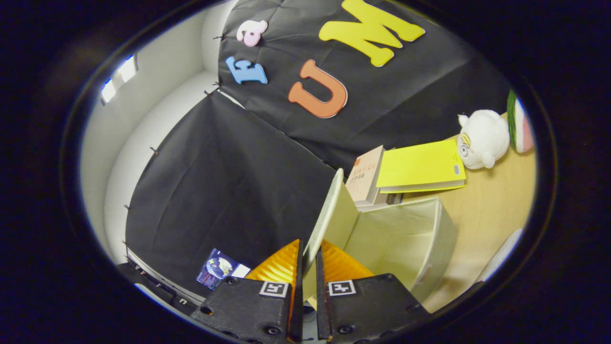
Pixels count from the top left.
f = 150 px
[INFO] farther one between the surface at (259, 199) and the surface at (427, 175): the surface at (259, 199)
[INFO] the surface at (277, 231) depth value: 831 mm
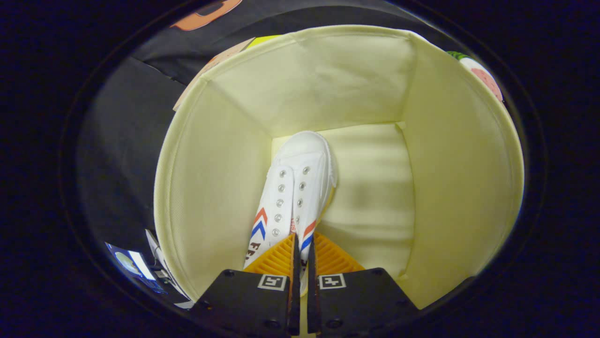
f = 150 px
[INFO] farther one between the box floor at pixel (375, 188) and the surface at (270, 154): the surface at (270, 154)
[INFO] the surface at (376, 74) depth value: 102 mm
